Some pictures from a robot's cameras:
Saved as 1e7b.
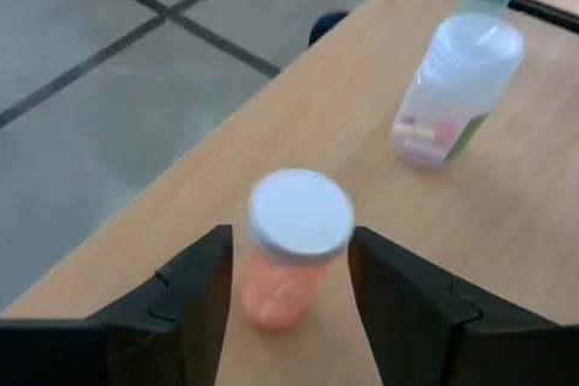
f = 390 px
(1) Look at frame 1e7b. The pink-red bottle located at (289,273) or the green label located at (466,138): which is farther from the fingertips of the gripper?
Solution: the green label
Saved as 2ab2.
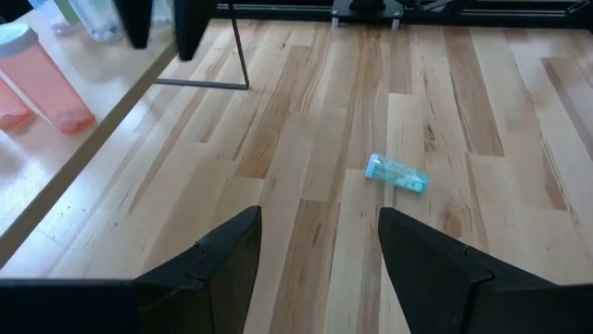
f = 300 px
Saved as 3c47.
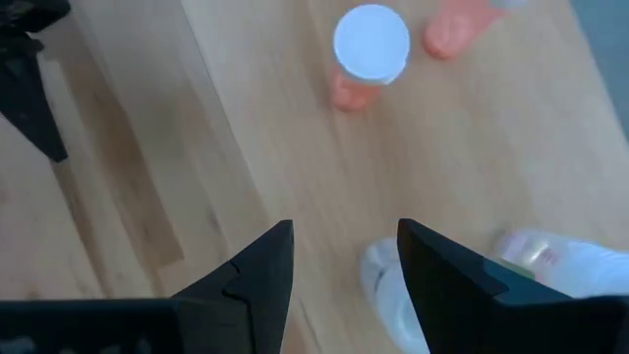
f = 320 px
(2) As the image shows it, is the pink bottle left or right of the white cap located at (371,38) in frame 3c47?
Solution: right
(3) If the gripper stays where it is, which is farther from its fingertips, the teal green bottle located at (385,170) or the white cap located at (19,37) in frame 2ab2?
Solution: the teal green bottle
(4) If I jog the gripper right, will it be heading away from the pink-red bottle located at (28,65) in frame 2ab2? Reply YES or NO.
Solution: YES
